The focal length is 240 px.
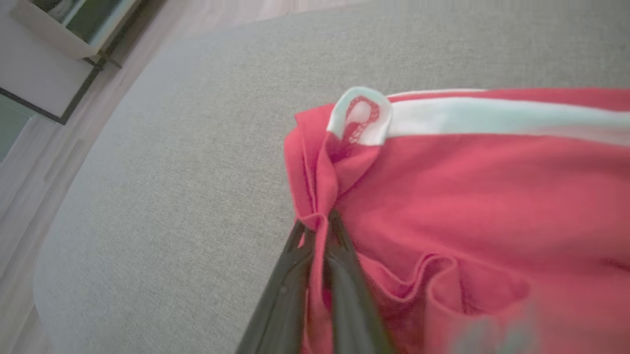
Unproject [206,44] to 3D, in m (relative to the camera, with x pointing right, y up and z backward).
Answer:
(-0.149, 0.209, -0.328)

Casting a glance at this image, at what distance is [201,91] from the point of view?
276mm

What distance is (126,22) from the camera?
1.651 m

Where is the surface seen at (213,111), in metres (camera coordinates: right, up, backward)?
(-0.104, 0.087, -0.246)

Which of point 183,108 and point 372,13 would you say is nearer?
point 372,13

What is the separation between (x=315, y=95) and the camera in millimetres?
192

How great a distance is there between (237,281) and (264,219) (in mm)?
45

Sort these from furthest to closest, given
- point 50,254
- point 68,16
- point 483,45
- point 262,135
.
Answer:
point 68,16 → point 50,254 → point 262,135 → point 483,45

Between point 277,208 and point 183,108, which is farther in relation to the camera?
point 183,108

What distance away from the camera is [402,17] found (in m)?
0.191

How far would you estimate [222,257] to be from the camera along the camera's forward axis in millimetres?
173

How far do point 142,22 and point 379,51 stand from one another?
93.13 inches

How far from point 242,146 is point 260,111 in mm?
36

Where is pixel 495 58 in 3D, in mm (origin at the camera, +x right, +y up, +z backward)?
(109, 83, -142)

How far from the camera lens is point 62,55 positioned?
4.911 ft

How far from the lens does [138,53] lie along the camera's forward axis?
1.568 meters

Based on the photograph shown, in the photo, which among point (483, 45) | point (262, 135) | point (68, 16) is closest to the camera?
point (483, 45)

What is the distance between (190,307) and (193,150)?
0.143 metres

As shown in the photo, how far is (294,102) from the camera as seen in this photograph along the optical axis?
0.199 metres

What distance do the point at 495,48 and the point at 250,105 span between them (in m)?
0.188

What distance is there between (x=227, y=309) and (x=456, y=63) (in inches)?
8.56

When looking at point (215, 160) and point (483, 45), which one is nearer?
point (483, 45)

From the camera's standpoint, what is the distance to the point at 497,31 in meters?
0.150
